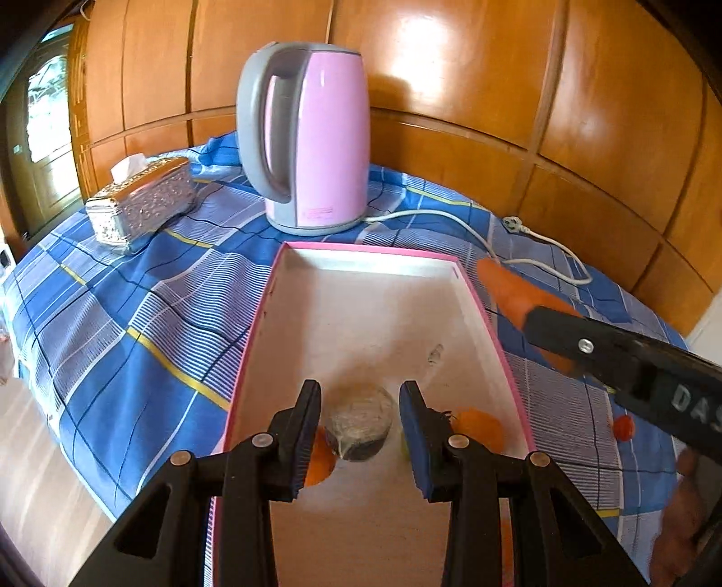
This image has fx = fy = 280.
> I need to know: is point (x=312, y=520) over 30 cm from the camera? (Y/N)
N.
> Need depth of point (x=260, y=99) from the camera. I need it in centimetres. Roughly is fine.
18 cm.
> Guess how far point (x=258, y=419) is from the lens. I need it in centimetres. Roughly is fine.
17 cm.
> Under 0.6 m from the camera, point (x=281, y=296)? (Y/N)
Y.
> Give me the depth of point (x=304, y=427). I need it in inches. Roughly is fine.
3 in.
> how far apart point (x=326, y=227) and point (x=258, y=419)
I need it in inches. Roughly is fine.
10 in.
